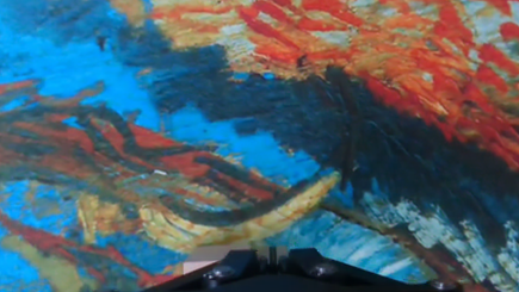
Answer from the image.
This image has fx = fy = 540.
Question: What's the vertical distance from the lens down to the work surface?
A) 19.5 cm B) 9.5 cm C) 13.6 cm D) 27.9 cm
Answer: D

